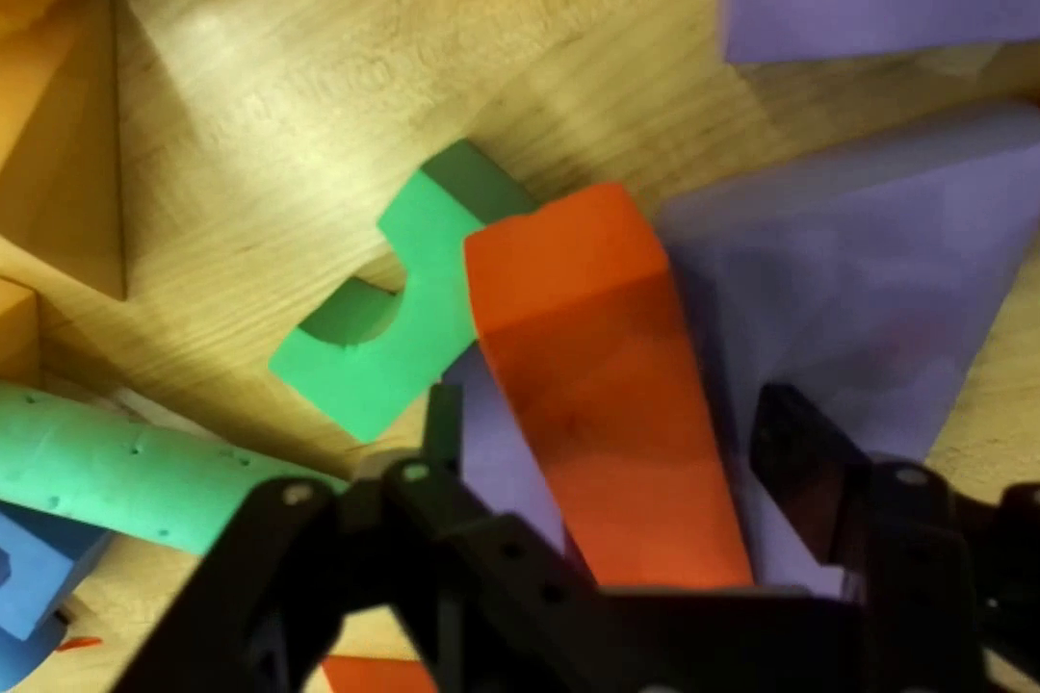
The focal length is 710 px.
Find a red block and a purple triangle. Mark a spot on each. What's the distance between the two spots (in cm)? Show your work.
Red block: at (595, 326), depth ≈ 12.7 cm
Purple triangle: at (850, 279), depth ≈ 13.9 cm
Offset in the image plane ≈ 5.3 cm
Depth offset = 13.9 - 12.7 = 1.2 cm
Total distance = √(offset in the image plane² + depth offset²) = √(5.3² + 1.2²) = 5.4 cm
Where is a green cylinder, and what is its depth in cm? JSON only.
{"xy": [98, 463], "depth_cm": 22.4}
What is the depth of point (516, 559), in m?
0.091
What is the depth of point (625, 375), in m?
0.134
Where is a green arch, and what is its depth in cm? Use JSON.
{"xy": [407, 307], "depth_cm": 16.9}
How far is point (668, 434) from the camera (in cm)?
14.4
